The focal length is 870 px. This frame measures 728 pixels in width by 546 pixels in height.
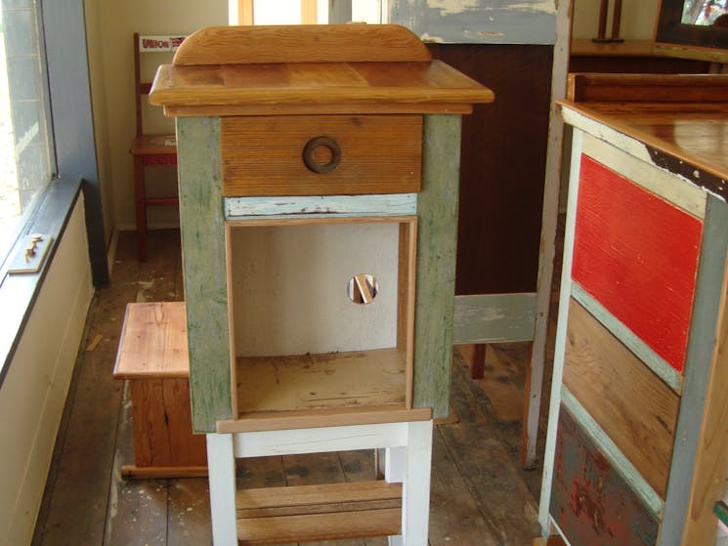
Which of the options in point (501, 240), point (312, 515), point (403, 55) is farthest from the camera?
point (501, 240)

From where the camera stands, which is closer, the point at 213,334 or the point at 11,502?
the point at 213,334

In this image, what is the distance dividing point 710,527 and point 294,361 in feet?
2.71

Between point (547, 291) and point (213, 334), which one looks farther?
point (547, 291)

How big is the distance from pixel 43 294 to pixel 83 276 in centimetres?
92

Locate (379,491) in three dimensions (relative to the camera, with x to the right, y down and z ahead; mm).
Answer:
(34, 479, 1904)

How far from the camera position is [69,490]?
233 centimetres

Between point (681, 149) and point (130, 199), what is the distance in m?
3.76

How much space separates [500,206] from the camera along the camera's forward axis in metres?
2.27

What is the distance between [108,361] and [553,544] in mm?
1788

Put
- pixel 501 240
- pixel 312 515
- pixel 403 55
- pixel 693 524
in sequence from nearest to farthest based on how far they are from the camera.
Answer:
pixel 693 524, pixel 403 55, pixel 312 515, pixel 501 240

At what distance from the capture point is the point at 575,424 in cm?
173

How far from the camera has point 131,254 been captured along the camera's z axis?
168 inches

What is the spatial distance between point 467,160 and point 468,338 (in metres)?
0.48

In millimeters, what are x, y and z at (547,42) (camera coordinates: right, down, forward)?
(452, -568, 2145)

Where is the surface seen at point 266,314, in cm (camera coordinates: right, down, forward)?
(-20, 8, 175)

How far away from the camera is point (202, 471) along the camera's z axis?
2396mm

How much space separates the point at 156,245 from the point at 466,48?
266 centimetres

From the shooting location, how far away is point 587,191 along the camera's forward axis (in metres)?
1.64

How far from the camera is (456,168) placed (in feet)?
4.74

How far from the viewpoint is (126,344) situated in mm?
2439

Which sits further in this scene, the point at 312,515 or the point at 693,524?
the point at 312,515

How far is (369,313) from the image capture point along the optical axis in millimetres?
1788
